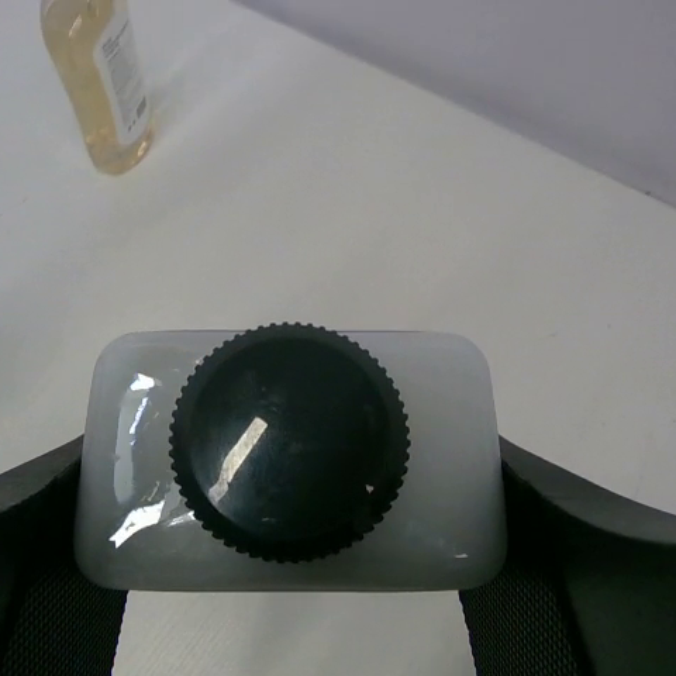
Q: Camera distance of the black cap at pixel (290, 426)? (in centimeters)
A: The estimated depth of the black cap at pixel (290, 426) from the camera is 8.4 cm.
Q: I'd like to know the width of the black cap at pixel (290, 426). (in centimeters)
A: Side to side, the width of the black cap at pixel (290, 426) is about 3.7 cm.
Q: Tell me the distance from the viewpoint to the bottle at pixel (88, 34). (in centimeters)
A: The distance between the lens and the bottle at pixel (88, 34) is 42.5 cm.
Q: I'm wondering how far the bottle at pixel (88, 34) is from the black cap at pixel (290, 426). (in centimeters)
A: The Euclidean distance from the black cap at pixel (290, 426) to the bottle at pixel (88, 34) measures 45.5 cm.
